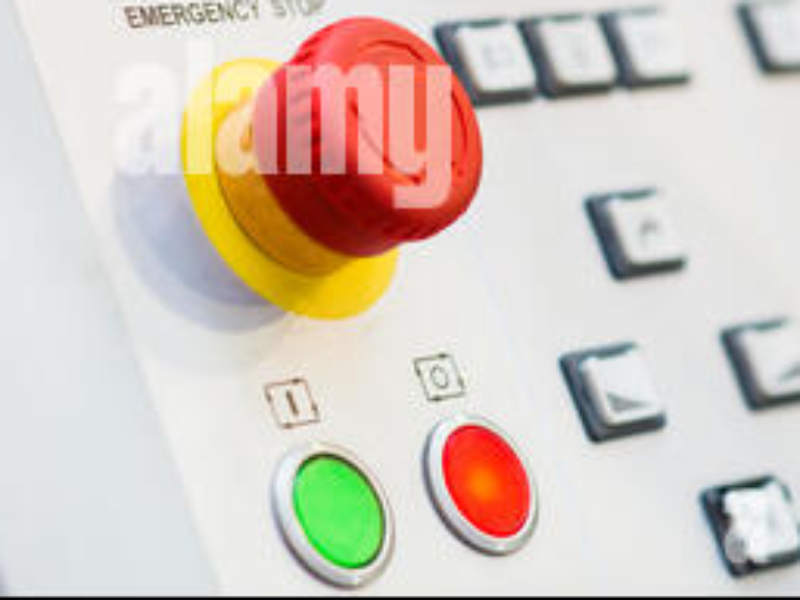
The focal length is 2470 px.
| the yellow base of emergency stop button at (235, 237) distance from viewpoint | 477 mm. |
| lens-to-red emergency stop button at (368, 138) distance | 451 mm. |
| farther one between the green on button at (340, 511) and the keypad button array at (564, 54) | The keypad button array. |
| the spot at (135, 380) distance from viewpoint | 456 mm. |
